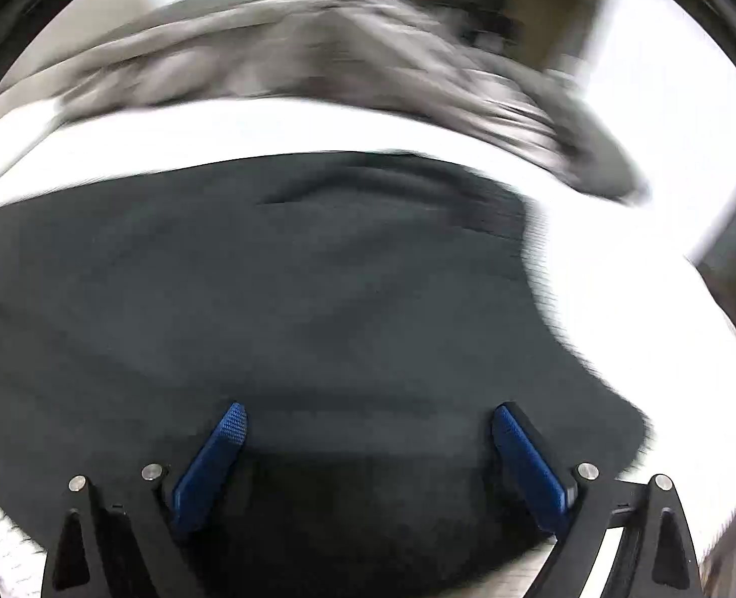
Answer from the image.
Which has the larger distance to the camera, the spot at (x=548, y=463) or the spot at (x=591, y=173)?

The spot at (x=591, y=173).

Tell me if the spot at (x=351, y=85) is farther away than the spot at (x=591, y=474). (Y/N)

Y.

How far from the camera would you say the spot at (x=355, y=129) is?

Around 17.9 inches.

